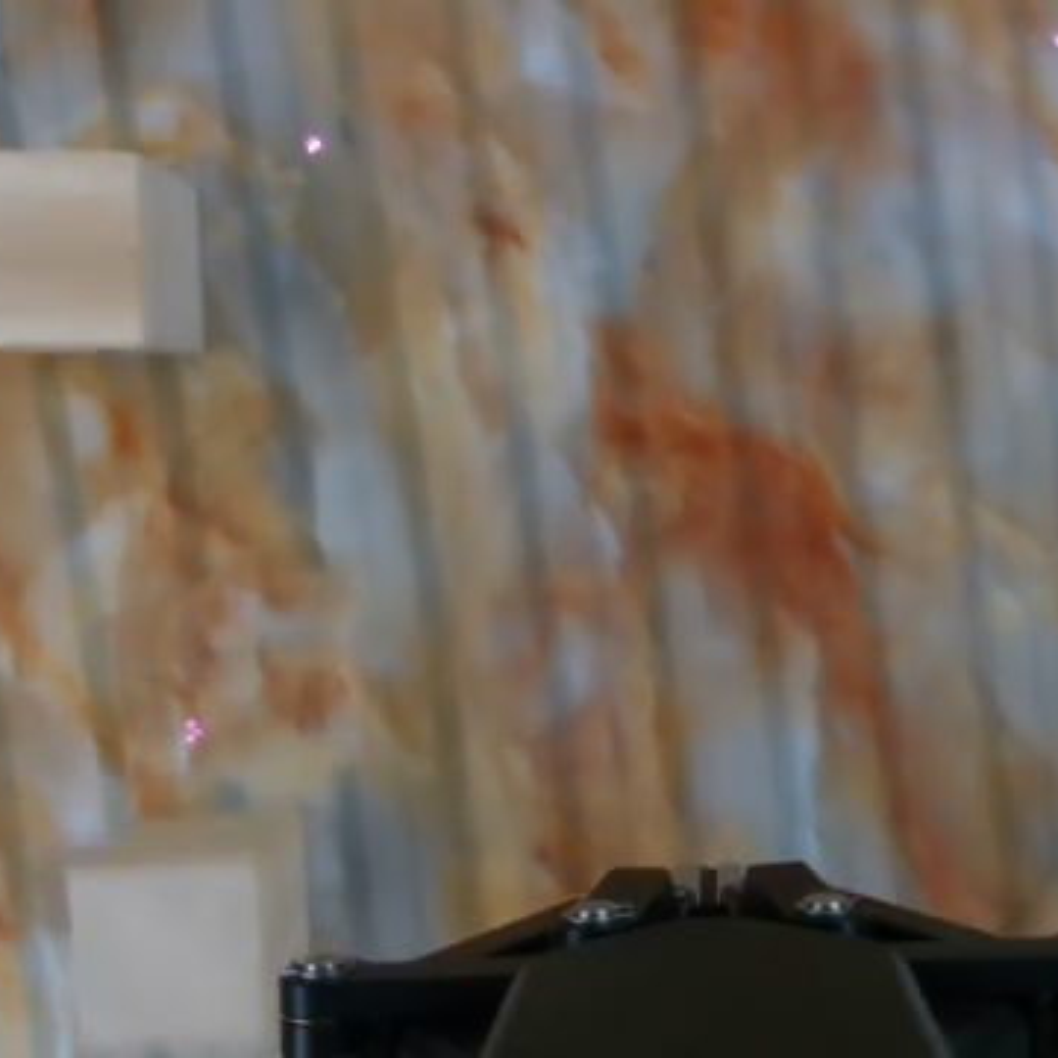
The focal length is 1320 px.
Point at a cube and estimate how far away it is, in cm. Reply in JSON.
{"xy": [66, 221], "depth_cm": 41.2}
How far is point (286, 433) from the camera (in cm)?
48.0
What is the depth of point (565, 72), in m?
0.477
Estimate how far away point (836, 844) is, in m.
0.502
